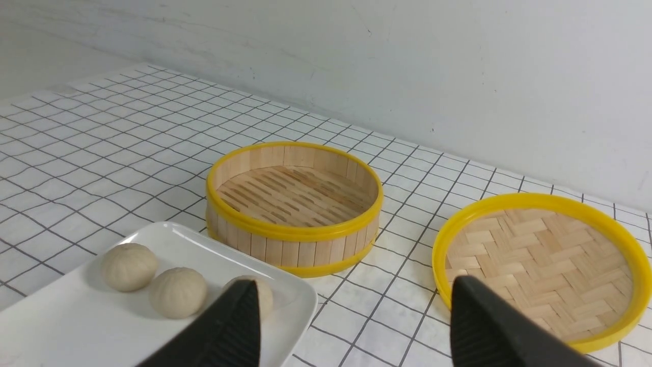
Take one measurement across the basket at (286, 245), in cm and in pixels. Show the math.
Physical span ≈ 20.3 cm
Edge pixels: (207, 195), (378, 221)
Span in pixels = √((378 − 207)² + (221 − 195)²) = 173 px
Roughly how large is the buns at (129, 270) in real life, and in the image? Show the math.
Physical span ≈ 4.9 cm
Edge pixels: (129, 243), (129, 291)
Span in pixels = 291 − 243 = 48 px
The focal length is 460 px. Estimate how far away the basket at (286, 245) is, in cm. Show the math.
Depth = focal length × physical span / span in pixels = 460 × 20.3 / 173 = 54.0 cm
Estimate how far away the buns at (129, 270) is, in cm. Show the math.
Depth = focal length × physical span / span in pixels = 460 × 4.9 / 48 = 47.0 cm
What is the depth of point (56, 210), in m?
0.583
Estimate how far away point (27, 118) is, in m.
0.794
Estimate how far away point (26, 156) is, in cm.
68.7
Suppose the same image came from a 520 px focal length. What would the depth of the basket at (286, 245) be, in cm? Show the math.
Depth = focal length × physical span / span in pixels = 520 × 20.3 / 173 = 61.0 cm
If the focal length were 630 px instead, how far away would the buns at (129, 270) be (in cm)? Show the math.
Depth = focal length × physical span / span in pixels = 630 × 4.9 / 48 = 64.3 cm
